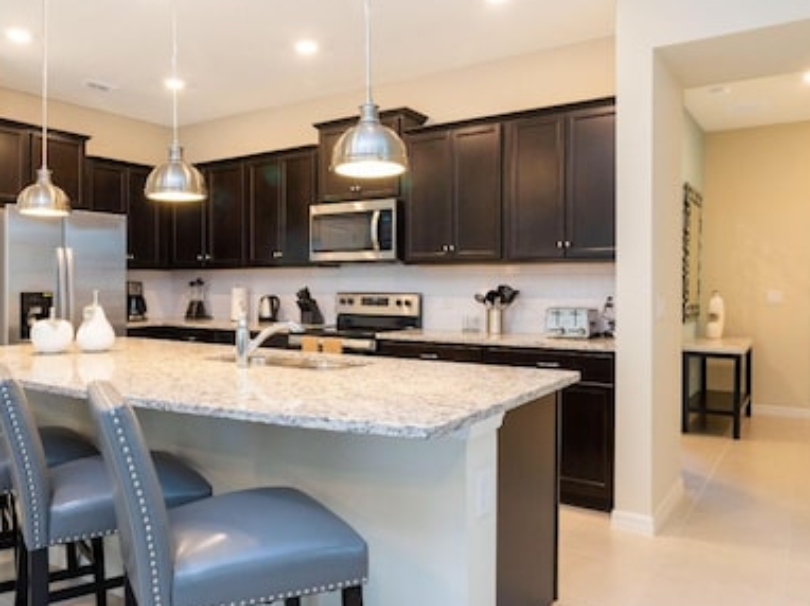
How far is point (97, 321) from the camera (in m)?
3.039
